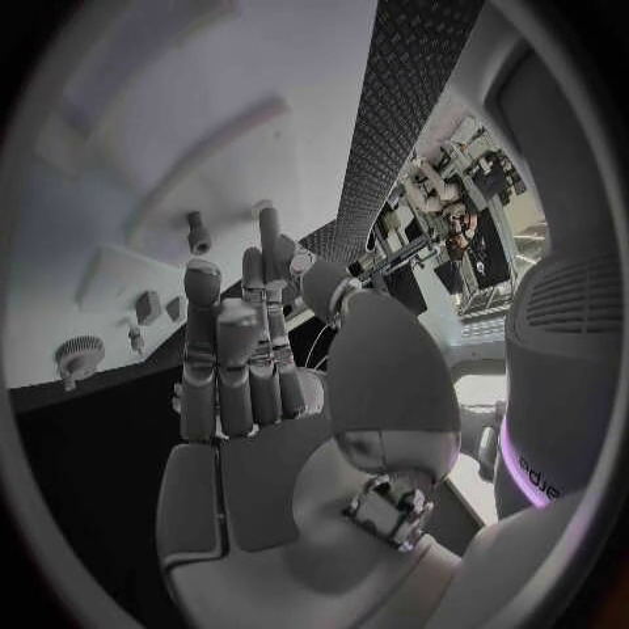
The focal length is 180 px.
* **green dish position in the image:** No green dish in this image
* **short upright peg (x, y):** column 198, row 235
